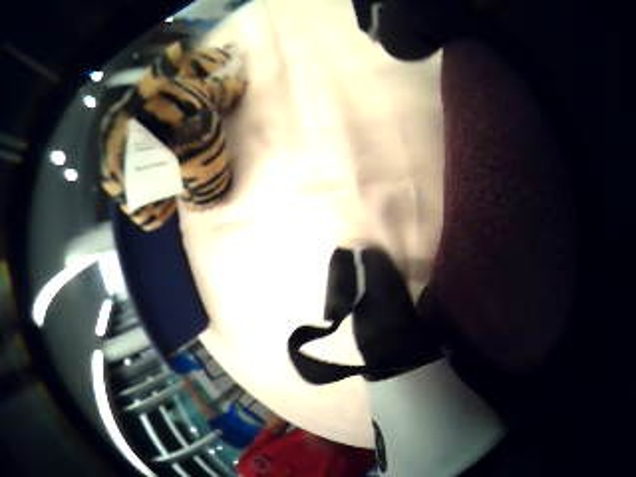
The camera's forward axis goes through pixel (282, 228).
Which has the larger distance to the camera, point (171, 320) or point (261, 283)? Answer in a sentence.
Point (171, 320) is further away.
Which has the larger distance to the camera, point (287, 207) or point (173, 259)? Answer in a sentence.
Point (173, 259) is further away.
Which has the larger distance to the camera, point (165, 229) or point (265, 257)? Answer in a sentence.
Point (165, 229) is further away.
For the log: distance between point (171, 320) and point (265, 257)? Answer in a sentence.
That's roughly 6.8 inches.
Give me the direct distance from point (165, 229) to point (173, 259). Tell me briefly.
Roughly 1.6 inches.
